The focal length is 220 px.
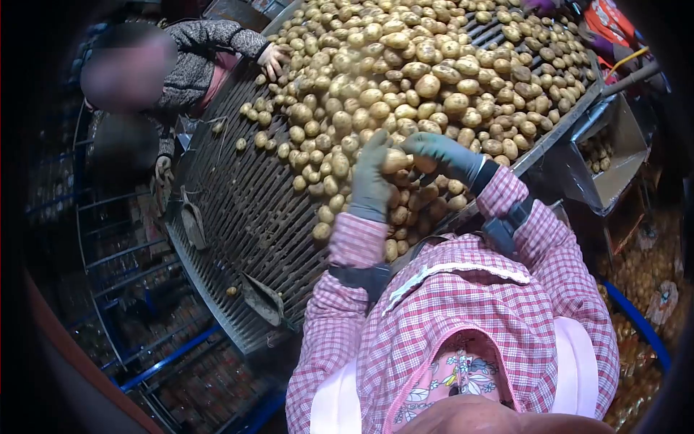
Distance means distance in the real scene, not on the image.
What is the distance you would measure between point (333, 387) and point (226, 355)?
419.5 cm

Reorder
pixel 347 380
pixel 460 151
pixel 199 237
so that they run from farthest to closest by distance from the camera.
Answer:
pixel 199 237
pixel 460 151
pixel 347 380

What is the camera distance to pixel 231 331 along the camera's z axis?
1.063m

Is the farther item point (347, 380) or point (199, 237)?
point (199, 237)

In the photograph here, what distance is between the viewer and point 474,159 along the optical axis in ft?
1.090

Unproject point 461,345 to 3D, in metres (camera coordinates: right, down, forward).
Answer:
(0.098, 0.110, 0.176)

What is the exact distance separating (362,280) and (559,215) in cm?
71.4

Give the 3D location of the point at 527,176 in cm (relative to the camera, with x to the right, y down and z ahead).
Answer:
(105.8, -33.6, 106.8)

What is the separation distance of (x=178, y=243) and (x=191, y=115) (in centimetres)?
98.7

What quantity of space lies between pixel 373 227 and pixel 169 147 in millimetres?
1043

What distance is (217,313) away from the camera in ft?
3.481

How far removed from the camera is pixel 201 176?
854 mm

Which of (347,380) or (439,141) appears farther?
(439,141)

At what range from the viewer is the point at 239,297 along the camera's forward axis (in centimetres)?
96.5

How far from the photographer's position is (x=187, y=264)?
1.075 metres

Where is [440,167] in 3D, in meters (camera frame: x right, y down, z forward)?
(0.152, -0.117, 0.387)

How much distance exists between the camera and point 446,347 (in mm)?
181

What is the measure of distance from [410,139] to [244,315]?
43.38 inches

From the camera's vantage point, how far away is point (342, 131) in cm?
51.5

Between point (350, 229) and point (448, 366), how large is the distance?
0.845ft

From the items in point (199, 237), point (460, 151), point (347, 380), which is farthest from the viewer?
point (199, 237)

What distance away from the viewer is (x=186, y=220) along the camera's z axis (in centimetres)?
90.4
